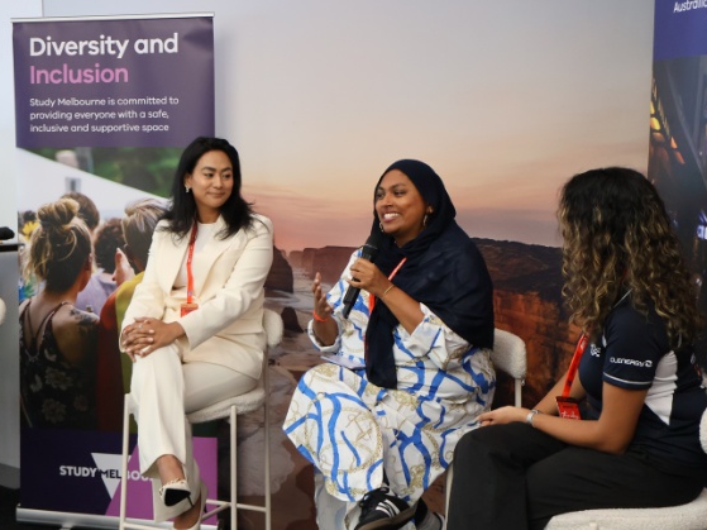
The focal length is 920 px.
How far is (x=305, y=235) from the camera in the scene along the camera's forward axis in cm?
391

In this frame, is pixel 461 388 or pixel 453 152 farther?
pixel 453 152

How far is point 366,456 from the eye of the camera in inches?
104

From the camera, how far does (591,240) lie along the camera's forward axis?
2.33 metres

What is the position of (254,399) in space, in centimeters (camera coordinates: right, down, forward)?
(-35, 48, 325)

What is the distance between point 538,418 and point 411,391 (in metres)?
0.55

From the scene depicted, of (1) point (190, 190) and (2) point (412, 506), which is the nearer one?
(2) point (412, 506)

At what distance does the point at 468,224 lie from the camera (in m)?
3.78

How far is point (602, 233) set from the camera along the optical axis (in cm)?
231

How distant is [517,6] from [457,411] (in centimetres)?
170

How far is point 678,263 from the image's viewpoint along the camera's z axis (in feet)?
7.59

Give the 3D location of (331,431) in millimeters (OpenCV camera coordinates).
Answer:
(-64, 494, 2717)

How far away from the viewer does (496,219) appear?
3.74m

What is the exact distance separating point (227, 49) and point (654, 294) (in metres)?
2.31

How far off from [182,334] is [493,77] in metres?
1.61

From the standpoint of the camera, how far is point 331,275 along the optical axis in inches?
154

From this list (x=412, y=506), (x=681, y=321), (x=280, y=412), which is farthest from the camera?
(x=280, y=412)

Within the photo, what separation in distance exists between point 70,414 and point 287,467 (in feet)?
3.14

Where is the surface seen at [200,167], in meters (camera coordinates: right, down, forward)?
(-0.57, -0.36, 3.40)

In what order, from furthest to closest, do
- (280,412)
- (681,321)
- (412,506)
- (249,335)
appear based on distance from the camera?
(280,412) > (249,335) > (412,506) > (681,321)

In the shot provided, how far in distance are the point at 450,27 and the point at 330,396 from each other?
67.1 inches

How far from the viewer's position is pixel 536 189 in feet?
12.1

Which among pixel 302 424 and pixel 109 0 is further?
pixel 109 0
